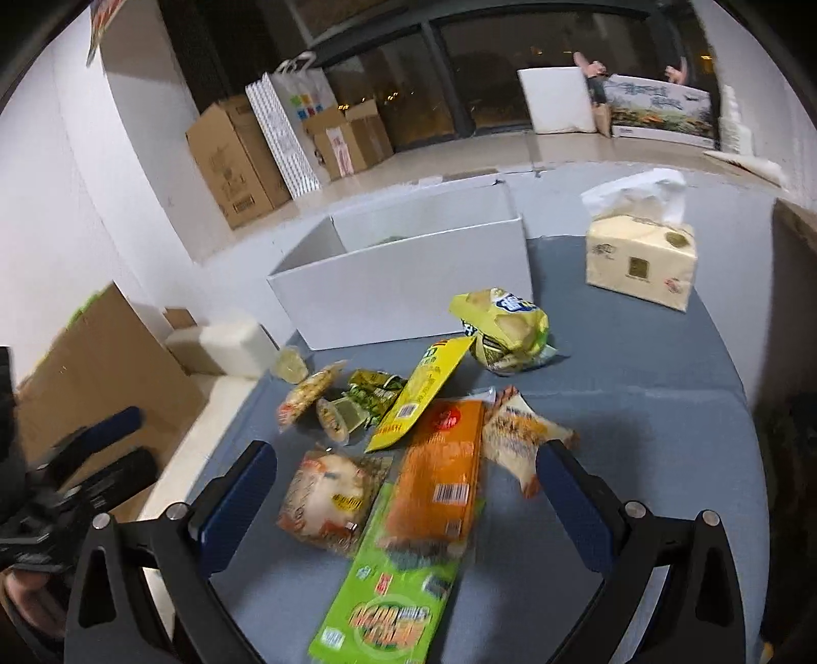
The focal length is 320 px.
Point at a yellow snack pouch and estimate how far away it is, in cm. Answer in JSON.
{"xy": [443, 356], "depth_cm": 24.9}
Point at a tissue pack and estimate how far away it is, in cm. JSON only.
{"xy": [637, 257], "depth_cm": 25.3}
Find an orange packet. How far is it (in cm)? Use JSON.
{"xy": [435, 490], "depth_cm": 19.4}
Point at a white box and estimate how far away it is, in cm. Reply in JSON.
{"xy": [347, 289], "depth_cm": 32.8}
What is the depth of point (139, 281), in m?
0.983
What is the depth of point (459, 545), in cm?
16.3
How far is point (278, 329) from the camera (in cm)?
85.2
